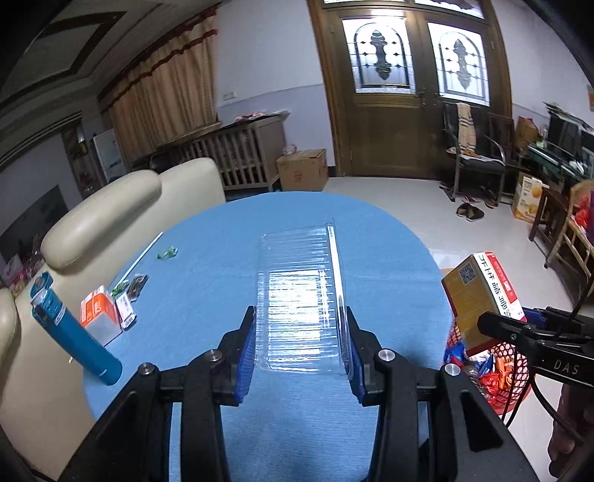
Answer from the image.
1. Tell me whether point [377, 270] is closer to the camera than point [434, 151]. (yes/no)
Yes
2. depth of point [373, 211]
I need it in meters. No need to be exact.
0.59
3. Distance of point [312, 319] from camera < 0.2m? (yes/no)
Yes
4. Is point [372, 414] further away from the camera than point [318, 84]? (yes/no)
No
